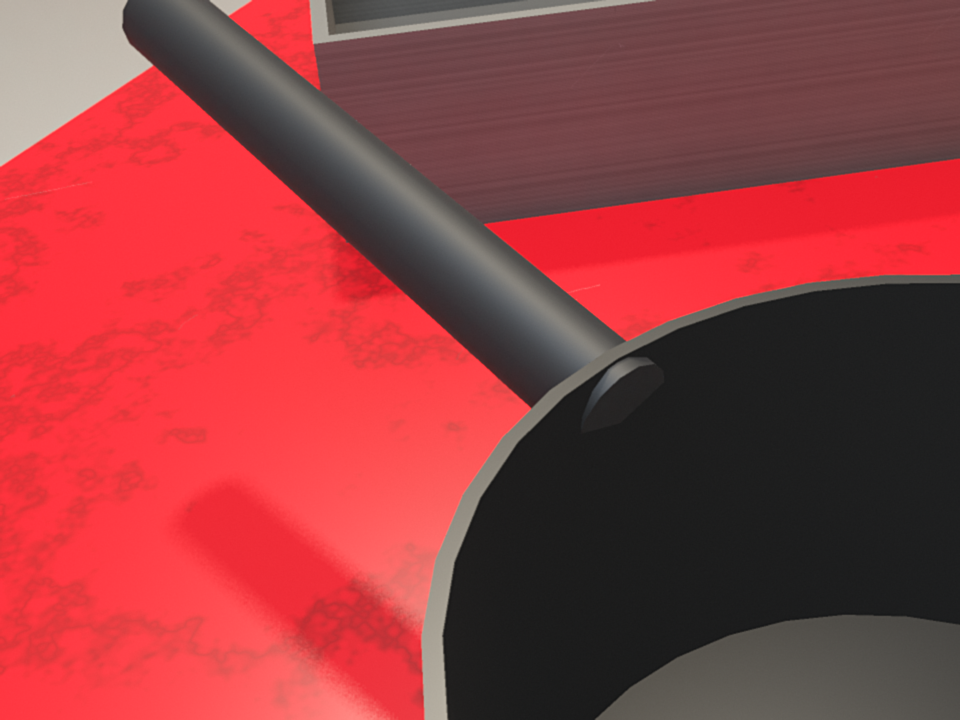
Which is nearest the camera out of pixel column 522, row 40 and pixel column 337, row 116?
Pixel column 337, row 116
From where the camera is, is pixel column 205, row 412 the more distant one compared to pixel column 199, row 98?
Yes
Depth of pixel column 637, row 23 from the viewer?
41.5 cm
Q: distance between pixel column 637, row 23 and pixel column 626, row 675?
22.7 cm
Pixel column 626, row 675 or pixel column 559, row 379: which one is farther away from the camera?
Pixel column 626, row 675
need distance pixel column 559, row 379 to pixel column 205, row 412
17.7 cm
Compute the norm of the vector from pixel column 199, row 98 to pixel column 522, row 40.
14.5 cm
